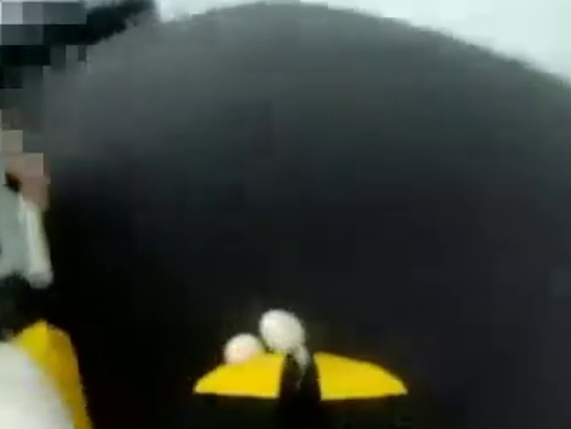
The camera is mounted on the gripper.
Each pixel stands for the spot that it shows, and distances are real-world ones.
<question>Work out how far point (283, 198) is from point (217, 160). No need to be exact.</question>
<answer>6 cm</answer>
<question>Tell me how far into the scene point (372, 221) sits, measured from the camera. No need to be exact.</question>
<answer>18 cm</answer>
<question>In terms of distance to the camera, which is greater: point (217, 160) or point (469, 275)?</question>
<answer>point (217, 160)</answer>
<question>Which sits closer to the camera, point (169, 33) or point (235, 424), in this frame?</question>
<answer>point (235, 424)</answer>
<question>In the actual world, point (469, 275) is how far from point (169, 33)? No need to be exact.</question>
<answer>51 cm</answer>
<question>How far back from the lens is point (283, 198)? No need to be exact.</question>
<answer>20 cm</answer>
